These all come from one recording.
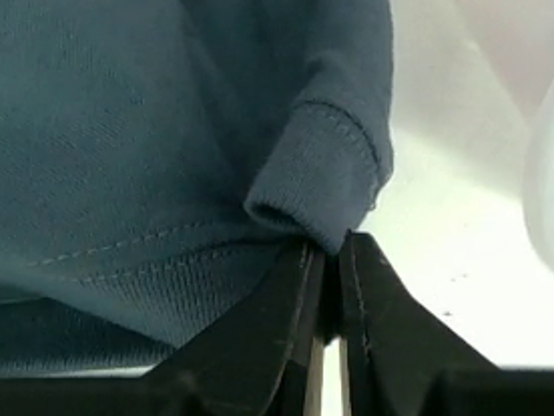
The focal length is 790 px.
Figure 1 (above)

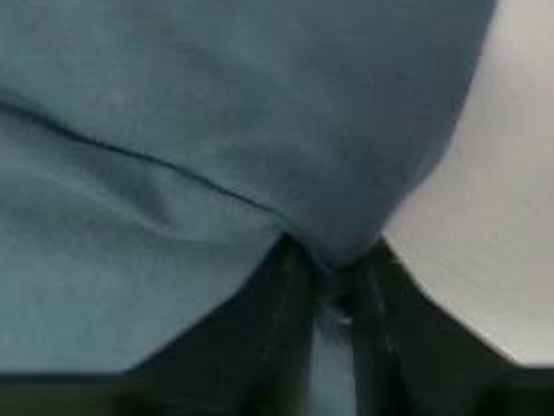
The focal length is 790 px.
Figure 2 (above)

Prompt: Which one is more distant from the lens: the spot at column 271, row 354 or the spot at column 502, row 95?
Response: spot at column 502, row 95

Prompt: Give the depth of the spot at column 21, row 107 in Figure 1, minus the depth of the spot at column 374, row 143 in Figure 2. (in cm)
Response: 3.7

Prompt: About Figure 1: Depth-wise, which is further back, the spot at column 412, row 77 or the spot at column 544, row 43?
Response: spot at column 412, row 77

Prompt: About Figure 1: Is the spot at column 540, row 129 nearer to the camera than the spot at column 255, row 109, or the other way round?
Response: spot at column 540, row 129

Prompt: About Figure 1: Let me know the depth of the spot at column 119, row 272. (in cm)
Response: 17.5

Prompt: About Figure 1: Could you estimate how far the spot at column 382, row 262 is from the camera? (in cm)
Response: 12.4

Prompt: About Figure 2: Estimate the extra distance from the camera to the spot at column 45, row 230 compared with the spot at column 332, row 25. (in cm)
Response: 2.2

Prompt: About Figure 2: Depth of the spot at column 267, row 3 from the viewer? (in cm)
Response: 12.7

